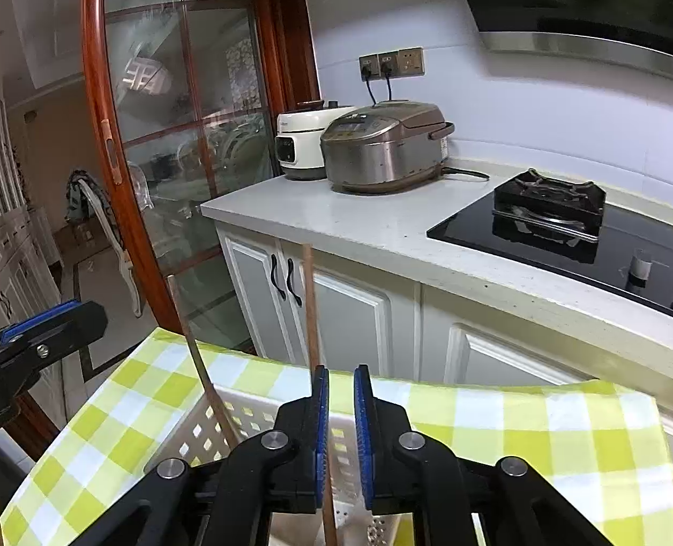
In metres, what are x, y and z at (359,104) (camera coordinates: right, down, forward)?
(0.085, -0.625, 1.112)

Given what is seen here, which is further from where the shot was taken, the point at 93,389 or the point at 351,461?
the point at 93,389

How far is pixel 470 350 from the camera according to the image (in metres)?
0.491

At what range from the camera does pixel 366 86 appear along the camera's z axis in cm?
105.1

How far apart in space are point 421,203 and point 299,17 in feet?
3.339

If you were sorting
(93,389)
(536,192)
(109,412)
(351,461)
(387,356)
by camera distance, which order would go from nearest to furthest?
(351,461)
(109,412)
(536,192)
(387,356)
(93,389)

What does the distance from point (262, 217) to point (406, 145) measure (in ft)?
1.219

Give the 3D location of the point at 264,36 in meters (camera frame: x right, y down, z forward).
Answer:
(-0.286, -0.963, 1.067)

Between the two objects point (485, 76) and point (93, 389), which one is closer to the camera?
point (485, 76)

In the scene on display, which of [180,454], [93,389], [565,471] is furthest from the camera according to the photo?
[93,389]

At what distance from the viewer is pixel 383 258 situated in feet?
1.674

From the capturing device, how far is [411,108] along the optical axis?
72.6 centimetres

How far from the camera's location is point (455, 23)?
72.1 cm

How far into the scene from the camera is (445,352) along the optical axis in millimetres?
533

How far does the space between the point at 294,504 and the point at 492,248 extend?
0.469 meters

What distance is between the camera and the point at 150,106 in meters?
0.900

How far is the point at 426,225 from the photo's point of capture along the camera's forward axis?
565mm

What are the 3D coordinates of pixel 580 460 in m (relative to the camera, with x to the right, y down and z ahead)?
(0.256, 0.189, 0.232)

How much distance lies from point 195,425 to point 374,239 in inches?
16.22

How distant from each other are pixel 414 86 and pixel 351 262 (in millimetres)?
701

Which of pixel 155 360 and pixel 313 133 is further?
pixel 313 133

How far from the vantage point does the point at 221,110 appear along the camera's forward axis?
1111 millimetres

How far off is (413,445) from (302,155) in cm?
98.0
